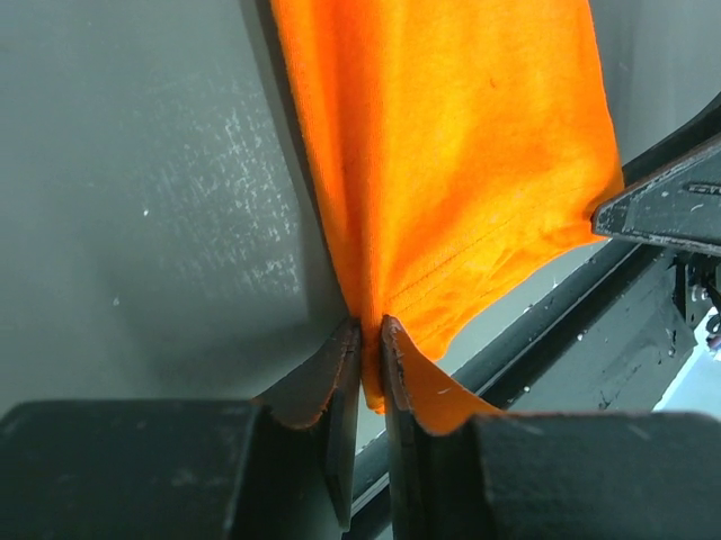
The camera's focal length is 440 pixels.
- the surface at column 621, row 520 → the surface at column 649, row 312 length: 332 millimeters.
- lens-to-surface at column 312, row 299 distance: 141 millimeters.
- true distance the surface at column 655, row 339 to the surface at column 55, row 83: 366 millimeters.
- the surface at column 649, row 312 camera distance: 306 millimeters.
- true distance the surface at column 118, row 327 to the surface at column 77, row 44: 65 millimeters.
